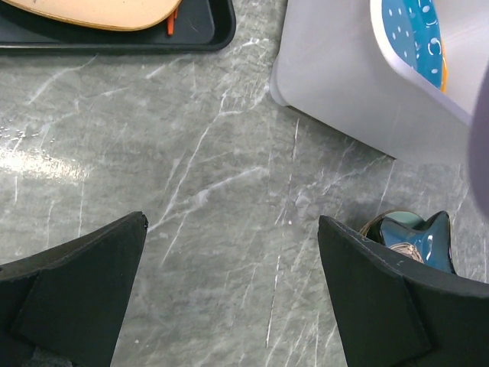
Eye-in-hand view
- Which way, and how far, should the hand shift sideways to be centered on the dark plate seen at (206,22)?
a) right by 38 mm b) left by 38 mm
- b
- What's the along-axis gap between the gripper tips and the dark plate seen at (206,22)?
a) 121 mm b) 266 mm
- b
